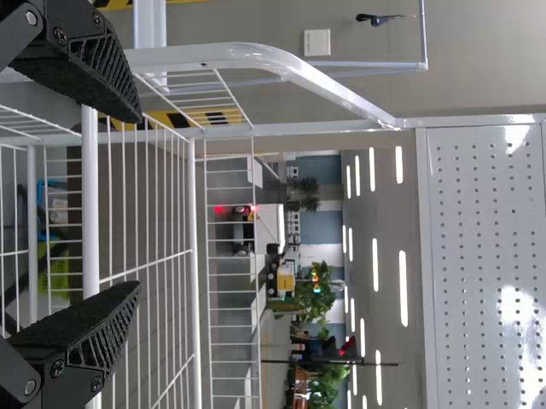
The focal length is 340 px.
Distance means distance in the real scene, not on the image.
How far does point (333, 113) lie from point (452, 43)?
60.0cm

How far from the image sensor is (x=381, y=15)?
149.1 cm

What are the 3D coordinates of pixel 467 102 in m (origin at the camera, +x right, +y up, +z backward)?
(0.840, 0.427, -1.434)

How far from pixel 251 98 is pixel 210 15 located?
45.8cm

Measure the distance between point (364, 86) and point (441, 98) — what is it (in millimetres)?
333

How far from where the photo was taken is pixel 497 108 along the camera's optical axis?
1.429m

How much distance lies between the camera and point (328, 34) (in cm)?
151.7

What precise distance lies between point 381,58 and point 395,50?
0.224ft

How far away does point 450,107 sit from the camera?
4.733 ft

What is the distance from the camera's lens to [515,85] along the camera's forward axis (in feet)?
4.635

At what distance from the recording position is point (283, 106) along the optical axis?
5.029ft

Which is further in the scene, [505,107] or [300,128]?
[505,107]

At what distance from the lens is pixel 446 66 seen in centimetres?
145.1

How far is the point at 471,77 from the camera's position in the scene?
4.713 feet

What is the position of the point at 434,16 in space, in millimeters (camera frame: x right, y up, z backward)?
(718, 819, -1468)

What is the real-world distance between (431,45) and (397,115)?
34.5 cm

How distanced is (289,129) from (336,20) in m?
1.263

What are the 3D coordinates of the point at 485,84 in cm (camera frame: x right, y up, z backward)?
(91.5, 50.3, -142.8)

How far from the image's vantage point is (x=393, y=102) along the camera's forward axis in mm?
1471
